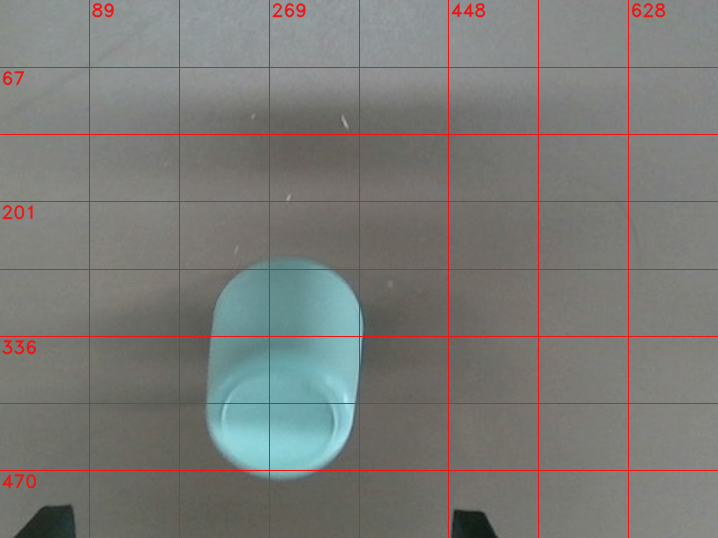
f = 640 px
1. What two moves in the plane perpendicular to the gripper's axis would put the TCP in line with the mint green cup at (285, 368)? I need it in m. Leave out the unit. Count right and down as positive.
+0.001, -0.024
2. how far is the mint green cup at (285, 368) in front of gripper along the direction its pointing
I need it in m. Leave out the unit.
0.071
